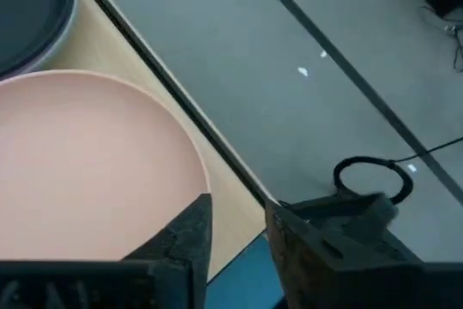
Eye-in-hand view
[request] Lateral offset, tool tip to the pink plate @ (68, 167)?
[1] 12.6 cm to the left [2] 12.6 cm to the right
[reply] 1
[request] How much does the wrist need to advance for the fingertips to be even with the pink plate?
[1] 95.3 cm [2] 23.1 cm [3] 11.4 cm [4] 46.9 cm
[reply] 3
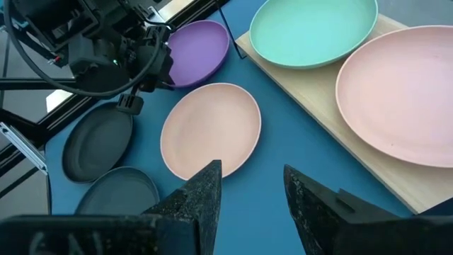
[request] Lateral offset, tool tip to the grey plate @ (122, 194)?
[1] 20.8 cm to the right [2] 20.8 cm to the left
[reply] 2
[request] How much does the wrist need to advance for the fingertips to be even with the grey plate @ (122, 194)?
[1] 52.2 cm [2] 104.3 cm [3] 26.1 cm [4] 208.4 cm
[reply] 3
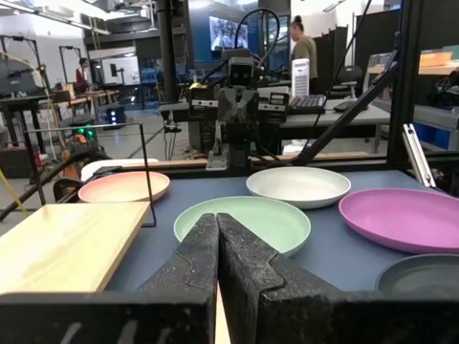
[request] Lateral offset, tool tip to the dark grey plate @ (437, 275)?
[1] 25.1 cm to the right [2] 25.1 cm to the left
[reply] 1
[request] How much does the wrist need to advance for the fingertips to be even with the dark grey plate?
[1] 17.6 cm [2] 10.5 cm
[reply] 1
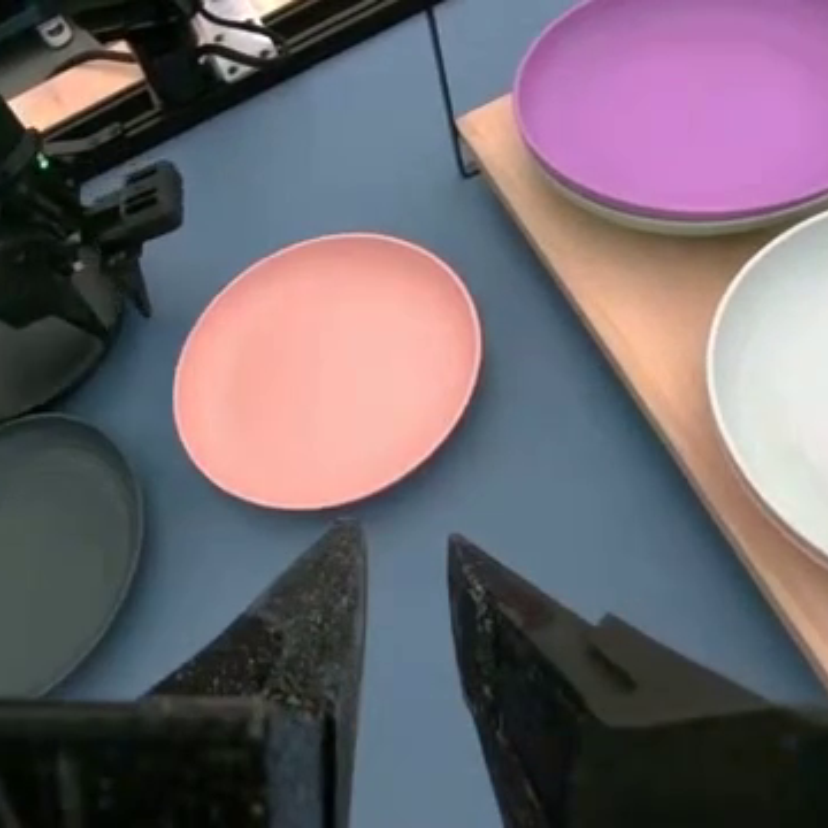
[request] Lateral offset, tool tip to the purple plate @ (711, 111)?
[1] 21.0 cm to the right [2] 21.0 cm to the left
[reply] 1
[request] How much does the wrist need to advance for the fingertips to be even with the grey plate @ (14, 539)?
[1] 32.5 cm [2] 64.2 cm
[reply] 1
